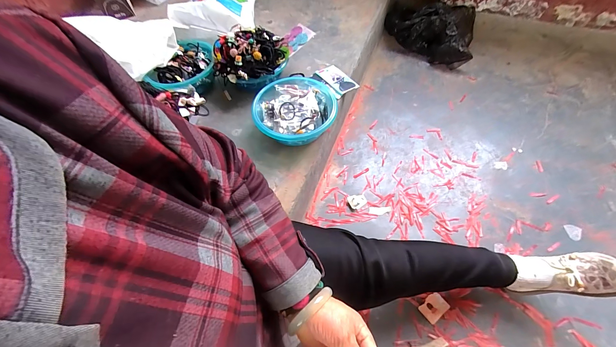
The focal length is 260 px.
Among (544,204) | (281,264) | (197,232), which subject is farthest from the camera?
(544,204)

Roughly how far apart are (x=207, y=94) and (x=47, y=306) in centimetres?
82.2

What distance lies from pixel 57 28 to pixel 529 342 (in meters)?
0.977

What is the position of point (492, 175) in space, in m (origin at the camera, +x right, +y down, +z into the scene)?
(0.629, 0.005, 0.881)

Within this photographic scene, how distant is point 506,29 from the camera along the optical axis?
126.5 cm

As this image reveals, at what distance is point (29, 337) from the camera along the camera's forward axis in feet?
0.363

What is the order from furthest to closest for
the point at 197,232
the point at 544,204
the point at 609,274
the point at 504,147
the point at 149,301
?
the point at 504,147, the point at 544,204, the point at 609,274, the point at 197,232, the point at 149,301

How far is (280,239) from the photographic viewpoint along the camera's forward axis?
13.42 inches

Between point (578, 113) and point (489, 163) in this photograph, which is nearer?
point (489, 163)

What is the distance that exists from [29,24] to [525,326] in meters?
0.986

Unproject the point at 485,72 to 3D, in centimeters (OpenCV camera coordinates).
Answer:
(77.0, -43.6, 112.4)

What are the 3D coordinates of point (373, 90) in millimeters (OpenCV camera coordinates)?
(275, -347, 1089)

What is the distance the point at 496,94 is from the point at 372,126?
0.545 meters

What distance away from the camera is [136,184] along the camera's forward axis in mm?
180

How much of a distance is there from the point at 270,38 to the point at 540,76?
116.7 centimetres

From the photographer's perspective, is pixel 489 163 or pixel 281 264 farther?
pixel 489 163

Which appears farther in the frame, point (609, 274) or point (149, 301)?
point (609, 274)

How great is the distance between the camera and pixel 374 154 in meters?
0.934

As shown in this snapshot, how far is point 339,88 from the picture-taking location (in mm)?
834

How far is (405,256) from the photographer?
54.9 centimetres

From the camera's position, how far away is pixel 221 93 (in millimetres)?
839

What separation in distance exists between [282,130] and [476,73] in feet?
3.140

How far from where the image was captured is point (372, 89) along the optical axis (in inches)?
43.00
